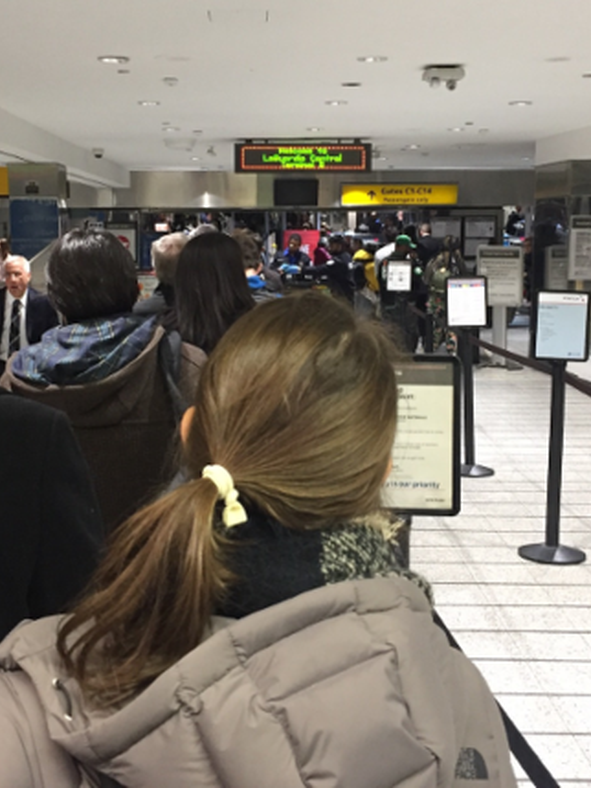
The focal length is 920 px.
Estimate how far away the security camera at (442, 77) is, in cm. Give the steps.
Edges: (421, 76), (464, 76)
Actual size ≈ 33.3 cm
Size in the image = 464 - 421 = 43 px
Distance from the camera = focal length · actual size / size in the image = 920 · 33.3 / 43 = 712.5 cm
